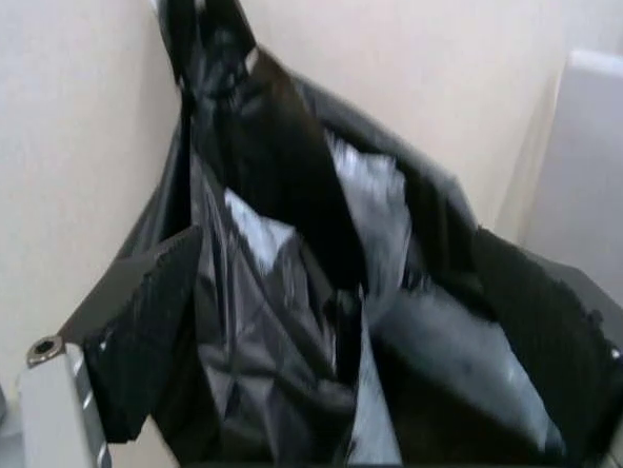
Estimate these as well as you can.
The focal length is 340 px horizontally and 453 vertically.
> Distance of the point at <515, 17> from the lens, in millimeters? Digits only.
506
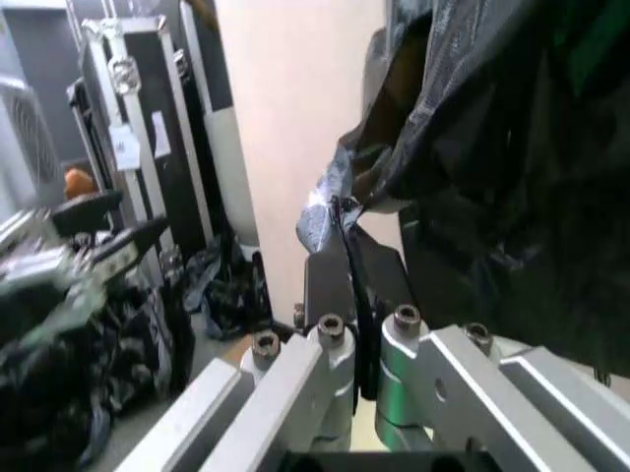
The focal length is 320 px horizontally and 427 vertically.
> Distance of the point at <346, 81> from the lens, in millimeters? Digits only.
540
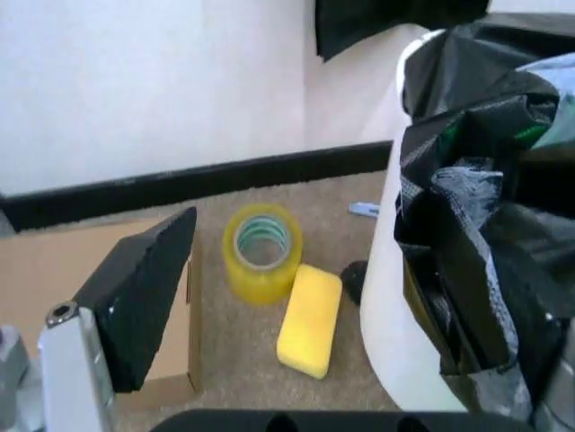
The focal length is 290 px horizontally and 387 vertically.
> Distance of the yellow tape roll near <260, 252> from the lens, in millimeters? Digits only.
484
